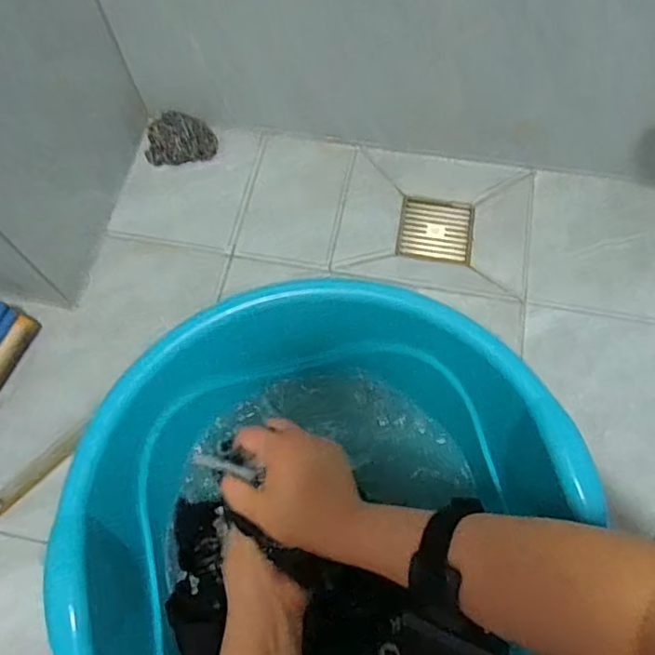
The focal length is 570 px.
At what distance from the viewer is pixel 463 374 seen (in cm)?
57.0

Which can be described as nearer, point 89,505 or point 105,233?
point 89,505

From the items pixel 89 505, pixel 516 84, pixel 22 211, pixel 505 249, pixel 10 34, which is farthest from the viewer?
pixel 505 249

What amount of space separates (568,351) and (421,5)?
1.478 feet

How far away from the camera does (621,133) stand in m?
0.759

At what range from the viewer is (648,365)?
0.701 m

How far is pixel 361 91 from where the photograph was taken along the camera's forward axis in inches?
30.96

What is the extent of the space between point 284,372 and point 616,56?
1.735 feet

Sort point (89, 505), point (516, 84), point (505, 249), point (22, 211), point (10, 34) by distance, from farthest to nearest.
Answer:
point (505, 249) → point (516, 84) → point (22, 211) → point (10, 34) → point (89, 505)

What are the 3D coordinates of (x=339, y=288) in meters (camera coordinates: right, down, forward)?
(0.012, -0.039, 0.572)

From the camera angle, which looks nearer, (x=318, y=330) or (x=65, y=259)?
(x=318, y=330)

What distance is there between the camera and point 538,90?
28.09 inches

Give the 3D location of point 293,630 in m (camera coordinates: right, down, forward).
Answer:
(-0.025, 0.222, 0.416)

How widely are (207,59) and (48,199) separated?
11.37 inches

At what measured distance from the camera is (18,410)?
722 mm

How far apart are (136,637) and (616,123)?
0.810 m

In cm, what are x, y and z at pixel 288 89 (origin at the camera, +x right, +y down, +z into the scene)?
(-5.5, -33.8, 80.8)

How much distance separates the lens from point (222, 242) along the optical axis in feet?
2.624

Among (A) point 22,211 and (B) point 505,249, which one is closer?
(A) point 22,211

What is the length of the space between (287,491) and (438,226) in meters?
0.505

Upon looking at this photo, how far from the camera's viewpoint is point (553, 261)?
77.4 centimetres

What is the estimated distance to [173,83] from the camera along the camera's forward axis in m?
0.831

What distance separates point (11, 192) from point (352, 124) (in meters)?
0.470
